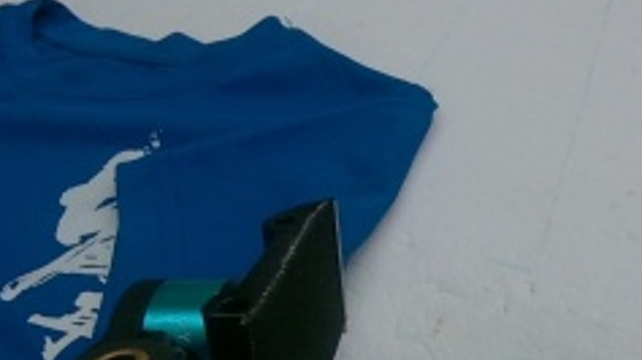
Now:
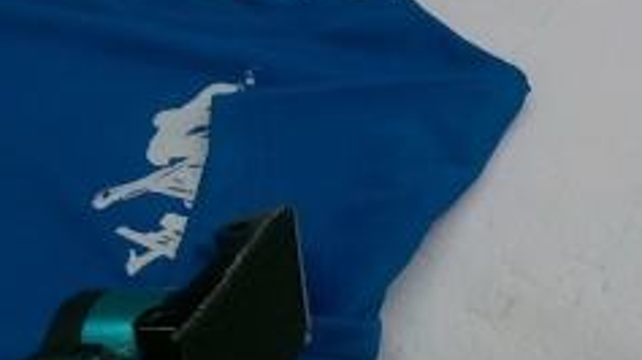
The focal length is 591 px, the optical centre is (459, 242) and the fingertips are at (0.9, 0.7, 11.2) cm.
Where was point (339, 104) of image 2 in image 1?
[248, 152]
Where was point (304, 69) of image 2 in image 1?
[209, 122]
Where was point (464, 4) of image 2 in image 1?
[363, 31]
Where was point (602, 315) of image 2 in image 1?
[532, 316]
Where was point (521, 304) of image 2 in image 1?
[450, 320]
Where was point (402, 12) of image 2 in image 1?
[301, 50]
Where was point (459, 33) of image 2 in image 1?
[359, 62]
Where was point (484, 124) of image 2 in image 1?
[394, 148]
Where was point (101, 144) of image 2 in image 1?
[5, 236]
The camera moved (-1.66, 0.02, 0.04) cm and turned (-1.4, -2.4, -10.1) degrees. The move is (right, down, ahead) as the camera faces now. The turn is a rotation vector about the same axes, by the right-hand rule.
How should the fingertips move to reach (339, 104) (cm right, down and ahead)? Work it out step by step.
In image 1: (248, 152)
Lens distortion: small
Corrected for the turn = (248, 152) rotated by (1.4, 2.4, 10.1) degrees = (294, 105)
Parallax in x = 294 − 339 = -45 px
Pixels from centre = 294 − 459 = -165 px
Depth = (focal length × move right − pixels from centre × move ahead) / parallax = (591 × (-1.66) − (-165) × 0.04) / (-45) = (-981.06 − (-6.6)) / (-45) = -974.46 / (-45) = 21.7 cm
Right of the camera = (x − centre x) × depth / focal length = (339 − 459) × 21.7 / 591 = -4.4 cm
Down from the camera = (y − centre y) × depth / focal length = (104 − 242) × 21.7 / 591 = -5.1 cm
Offset = (right, down, depth) − fingertips = (-4.4, -5.1, 21.7) − (0.9, 0.7, 11.2) = (-5.3, -5.8, 10.5) cm
If I closed now, would that point be between the fingertips? no
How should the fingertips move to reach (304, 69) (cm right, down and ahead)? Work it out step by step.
In image 1: (209, 122)
Lens distortion: small
Corrected for the turn = (209, 122) rotated by (1.4, 2.4, 10.1) degrees = (262, 69)
Parallax in x = 262 − 304 = -42 px
Pixels from centre = 262 − 459 = -197 px
Depth = (focal length × move right − pixels from centre × move ahead) / parallax = (591 × (-1.66) − (-197) × 0.04) / (-42) = (-981.06 − (-7.88)) / (-42) = -973.18 / (-42) = 23.2 cm
Right of the camera = (x − centre x) × depth / focal length = (304 − 459) × 23.2 / 591 = -6.1 cm
Down from the camera = (y − centre y) × depth / focal length = (69 − 242) × 23.2 / 591 = -6.8 cm
Offset = (right, down, depth) − fingertips = (-6.1, -6.8, 23.2) − (0.9, 0.7, 11.2) = (-7.0, -7.5, 12.0) cm
If I closed now, would that point be between the fingertips? no
